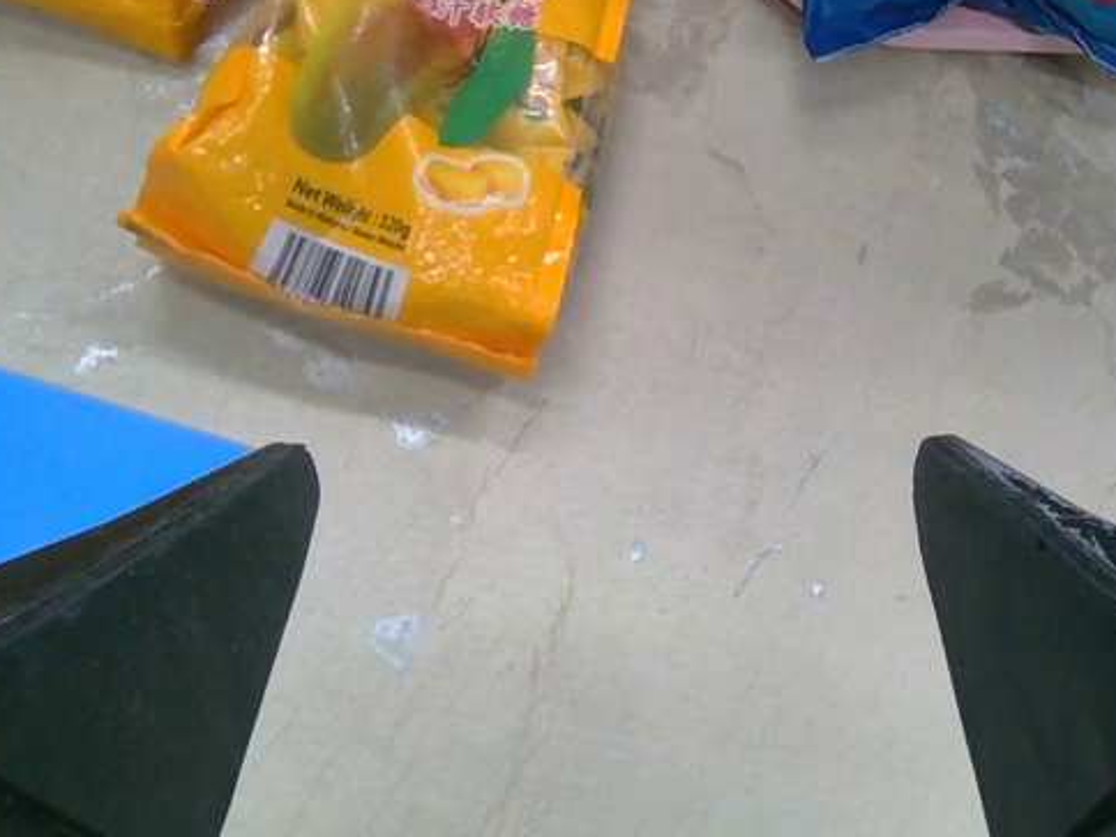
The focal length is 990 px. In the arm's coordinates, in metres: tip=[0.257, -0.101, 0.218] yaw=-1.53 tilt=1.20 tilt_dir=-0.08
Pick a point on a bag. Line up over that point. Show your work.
Bag: at (363, 185)
Spot straight below the gripper: (456, 568)
Gap right in the picture ≈ -0.043 m
Gap up in the picture ≈ 0.106 m
Picture right, in the arm's axes = (cos(yaw), sin(yaw)) = (cos(-1.53), sin(-1.53)) = (0.041, -0.999)
Picture up, in the arm's axes = (-sin(yaw), cos(yaw)) = (0.999, 0.041)
Move = gap right × picture right + gap up × picture up = -0.043 × (0.041, -0.999) + 0.106 × (0.999, 0.041) = (0.104, 0.047) m
Goal = tip + move = (0.257, -0.101) + (0.104, 0.047) = (0.361, -0.054) m
Distance to move = √(0.104² + 0.047²) = 0.114 m
Already lined up (within 0.02 m)? 0.114 ≥ 0.02, so no
